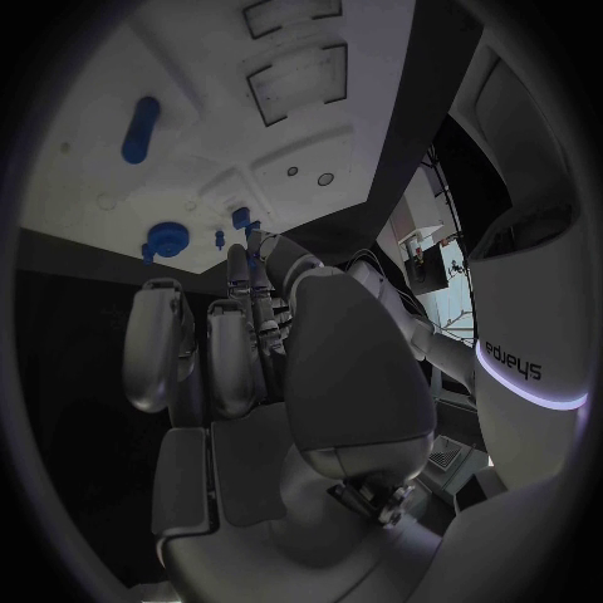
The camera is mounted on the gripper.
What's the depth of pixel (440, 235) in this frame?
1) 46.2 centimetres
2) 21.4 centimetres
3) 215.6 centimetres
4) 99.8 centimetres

3

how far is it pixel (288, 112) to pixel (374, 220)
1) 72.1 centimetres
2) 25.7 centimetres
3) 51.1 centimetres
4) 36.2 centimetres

4

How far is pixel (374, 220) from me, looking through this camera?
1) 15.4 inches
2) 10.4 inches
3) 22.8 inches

1

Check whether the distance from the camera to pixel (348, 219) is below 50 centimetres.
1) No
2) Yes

2

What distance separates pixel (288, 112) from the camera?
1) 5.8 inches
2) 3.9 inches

2

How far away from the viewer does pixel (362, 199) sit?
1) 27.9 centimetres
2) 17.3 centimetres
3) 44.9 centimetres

1

